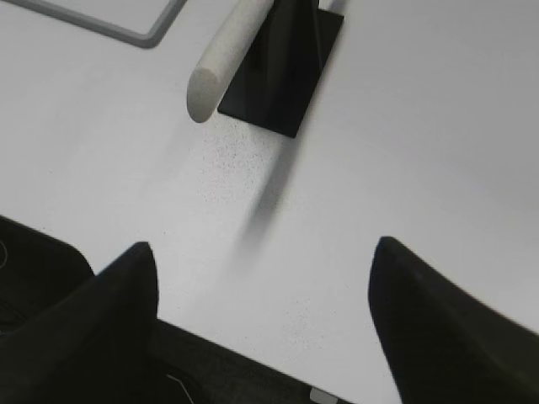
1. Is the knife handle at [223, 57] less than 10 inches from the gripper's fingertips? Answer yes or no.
yes
